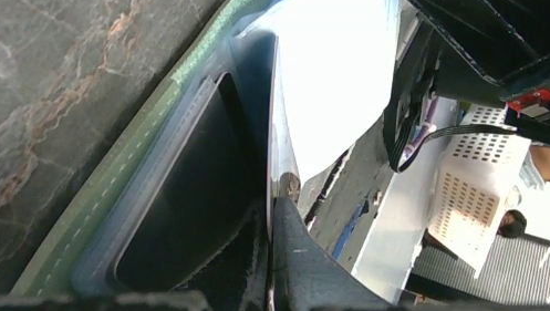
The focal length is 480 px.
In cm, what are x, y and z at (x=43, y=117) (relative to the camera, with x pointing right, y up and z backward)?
(-3.9, 0.6, -8.0)

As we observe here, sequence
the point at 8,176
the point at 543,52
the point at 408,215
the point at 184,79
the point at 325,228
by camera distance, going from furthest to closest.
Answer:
the point at 408,215
the point at 325,228
the point at 543,52
the point at 184,79
the point at 8,176

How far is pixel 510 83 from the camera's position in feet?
0.624

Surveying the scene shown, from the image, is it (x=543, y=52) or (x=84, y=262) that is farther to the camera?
(x=543, y=52)

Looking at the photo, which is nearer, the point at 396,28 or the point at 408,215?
the point at 396,28

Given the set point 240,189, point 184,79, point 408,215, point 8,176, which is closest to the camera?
point 8,176

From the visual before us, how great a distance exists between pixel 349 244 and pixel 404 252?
35.6cm

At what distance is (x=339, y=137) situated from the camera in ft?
0.635

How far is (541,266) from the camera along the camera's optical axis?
12.910 ft

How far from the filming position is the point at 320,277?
0.280ft

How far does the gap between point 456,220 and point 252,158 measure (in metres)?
0.678

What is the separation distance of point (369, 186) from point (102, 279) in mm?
242

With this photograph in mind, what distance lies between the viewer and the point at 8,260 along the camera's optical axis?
8.2 centimetres

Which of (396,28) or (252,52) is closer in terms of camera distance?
(252,52)

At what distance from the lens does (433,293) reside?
394.2cm

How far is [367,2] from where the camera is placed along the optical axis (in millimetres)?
157

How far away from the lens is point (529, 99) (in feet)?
0.614

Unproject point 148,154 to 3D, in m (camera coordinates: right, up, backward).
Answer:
(-0.027, 0.000, -0.104)

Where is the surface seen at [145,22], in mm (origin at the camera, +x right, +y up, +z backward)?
(-26, 27, -96)

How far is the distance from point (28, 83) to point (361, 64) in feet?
0.408

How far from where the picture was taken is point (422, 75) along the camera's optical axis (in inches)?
13.86

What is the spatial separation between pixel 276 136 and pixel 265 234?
4.5 centimetres

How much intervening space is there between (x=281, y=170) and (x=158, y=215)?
54 mm
